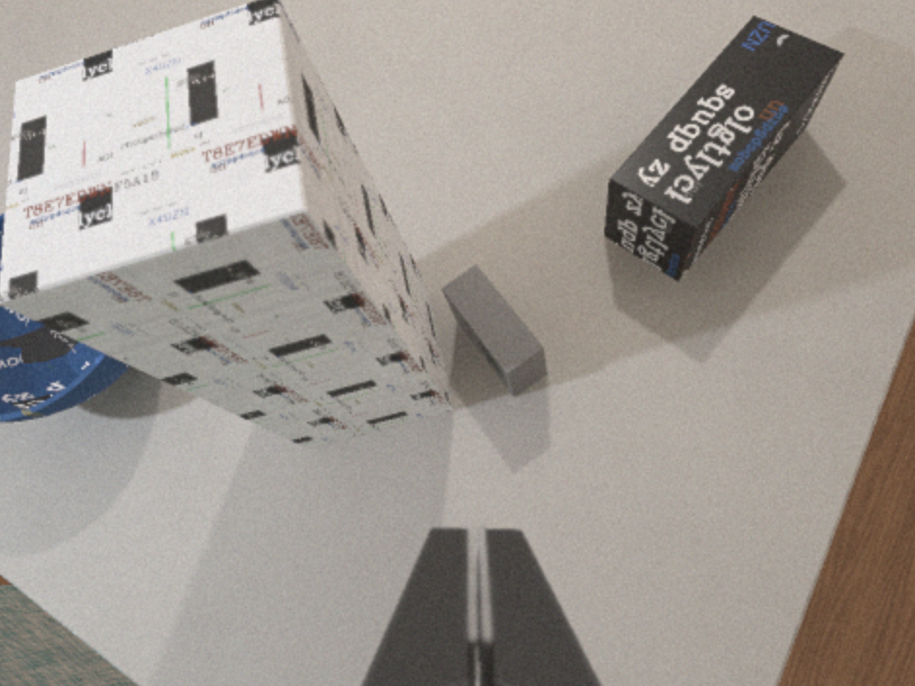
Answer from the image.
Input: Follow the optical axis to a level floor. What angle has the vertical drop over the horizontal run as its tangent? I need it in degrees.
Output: ~66°
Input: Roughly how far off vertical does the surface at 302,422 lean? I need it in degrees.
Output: ~0°
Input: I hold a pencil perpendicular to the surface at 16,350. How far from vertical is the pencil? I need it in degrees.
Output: ~49°
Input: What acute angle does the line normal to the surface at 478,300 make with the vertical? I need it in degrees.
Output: ~0°
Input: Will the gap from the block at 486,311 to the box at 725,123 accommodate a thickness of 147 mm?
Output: No
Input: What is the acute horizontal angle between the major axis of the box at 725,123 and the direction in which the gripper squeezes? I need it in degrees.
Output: ~49°
